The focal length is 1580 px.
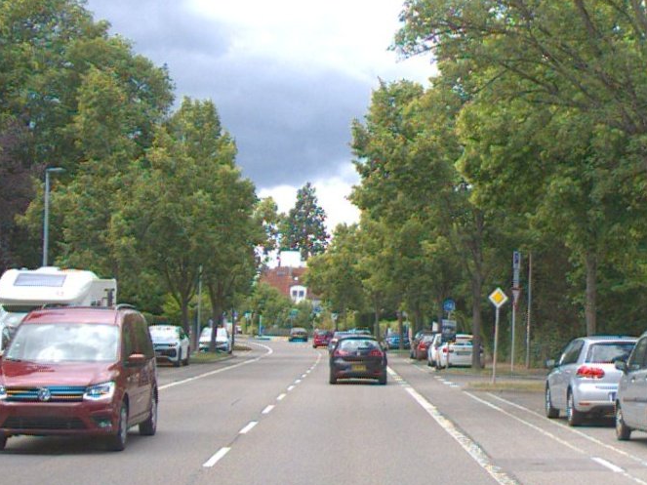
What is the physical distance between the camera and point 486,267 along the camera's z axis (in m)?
68.1

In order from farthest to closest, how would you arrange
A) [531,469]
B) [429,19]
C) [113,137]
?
[113,137] > [429,19] > [531,469]

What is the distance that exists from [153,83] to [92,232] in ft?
45.1

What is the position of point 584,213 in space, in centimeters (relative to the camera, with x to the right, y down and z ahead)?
(691, -74, 4158)

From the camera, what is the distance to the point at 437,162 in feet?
180

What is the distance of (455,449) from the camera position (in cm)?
2087

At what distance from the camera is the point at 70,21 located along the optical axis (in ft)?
206

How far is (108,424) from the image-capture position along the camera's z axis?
20539 millimetres

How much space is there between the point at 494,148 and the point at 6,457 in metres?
23.9

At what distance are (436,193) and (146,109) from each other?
1183 cm

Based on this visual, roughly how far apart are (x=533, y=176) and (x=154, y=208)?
18.1 meters

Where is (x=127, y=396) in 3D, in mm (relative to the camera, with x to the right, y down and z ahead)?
(-2545, 1921, 20690)

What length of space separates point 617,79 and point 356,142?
22.0m

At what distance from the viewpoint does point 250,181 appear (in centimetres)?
7313

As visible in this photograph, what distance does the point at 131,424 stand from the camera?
68.1 ft

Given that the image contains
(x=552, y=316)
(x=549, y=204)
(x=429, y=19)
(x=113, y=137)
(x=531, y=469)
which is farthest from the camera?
(x=552, y=316)

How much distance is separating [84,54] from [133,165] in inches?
415

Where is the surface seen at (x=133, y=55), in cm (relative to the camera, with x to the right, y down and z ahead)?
(-753, -707, 6403)

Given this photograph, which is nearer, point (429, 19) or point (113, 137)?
point (429, 19)

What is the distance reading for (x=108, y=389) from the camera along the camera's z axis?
67.4ft

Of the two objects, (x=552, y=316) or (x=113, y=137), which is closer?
(x=113, y=137)

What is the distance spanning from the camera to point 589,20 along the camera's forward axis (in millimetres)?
34359
